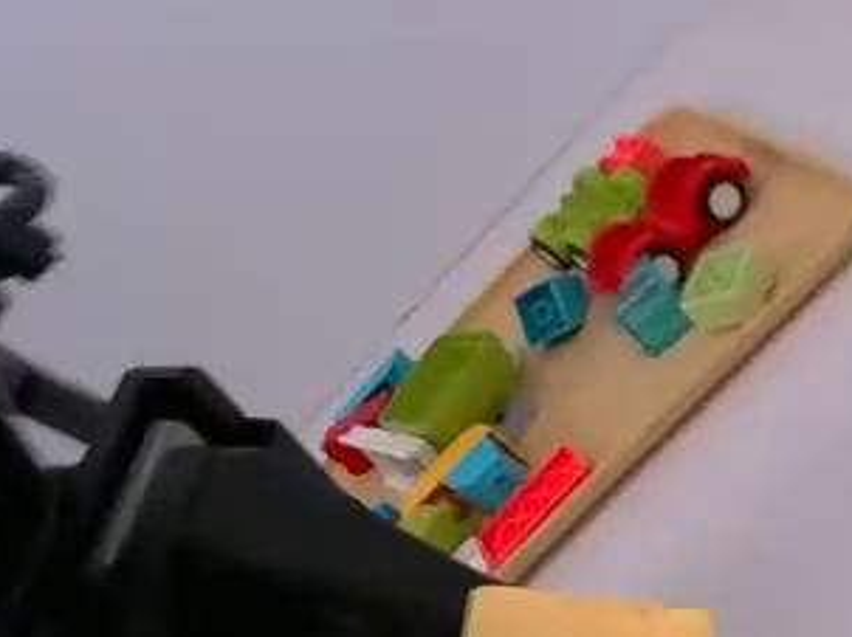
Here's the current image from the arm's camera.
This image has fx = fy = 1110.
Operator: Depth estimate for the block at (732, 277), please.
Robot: I'd say 49 centimetres.
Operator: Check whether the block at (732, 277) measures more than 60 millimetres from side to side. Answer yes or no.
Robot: no
